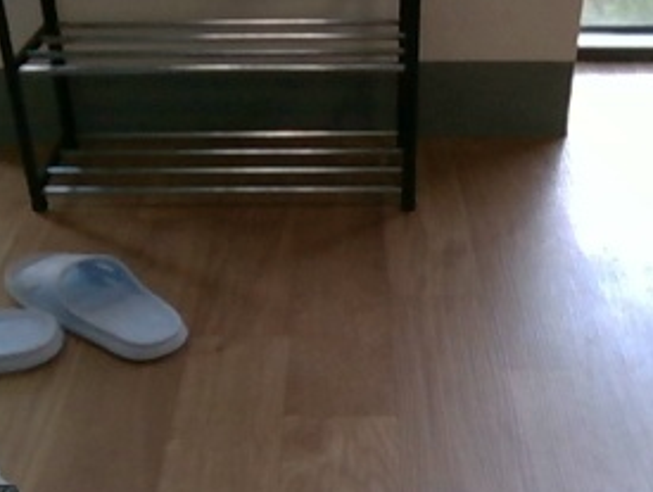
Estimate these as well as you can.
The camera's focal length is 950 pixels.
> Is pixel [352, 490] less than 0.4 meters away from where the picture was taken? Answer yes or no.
No
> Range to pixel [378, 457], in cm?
Around 83.6 centimeters.
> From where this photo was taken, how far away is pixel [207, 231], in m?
I'd estimate 1.185 meters.
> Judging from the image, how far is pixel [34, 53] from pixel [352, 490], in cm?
approx 82.7 centimeters
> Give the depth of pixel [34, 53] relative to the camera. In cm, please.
Looks like 132.9 centimeters.
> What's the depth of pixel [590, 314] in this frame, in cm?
Roughly 102.9 centimeters from the viewpoint.
